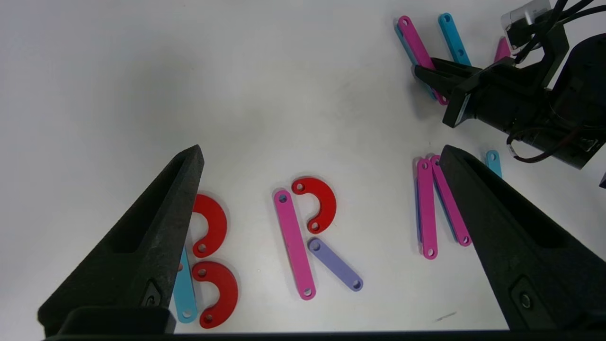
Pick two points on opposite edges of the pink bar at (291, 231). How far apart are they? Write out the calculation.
Actual size ≈ 13.3 cm
Opposite edges: (280, 190), (309, 299)
Size in pixels = √((309 - 280)² + (299 - 190)²) = 113 px
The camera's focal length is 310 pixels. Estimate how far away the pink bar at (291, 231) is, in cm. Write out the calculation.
Depth = focal length × actual size / size in pixels = 310 × 13.3 / 113 = 36.5 cm
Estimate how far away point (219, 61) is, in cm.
35.8
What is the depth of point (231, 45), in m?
0.36
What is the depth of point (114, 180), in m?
0.33
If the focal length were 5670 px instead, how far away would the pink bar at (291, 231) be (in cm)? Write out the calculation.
Depth = focal length × actual size / size in pixels = 5670 × 13.3 / 113 = 667.4 cm
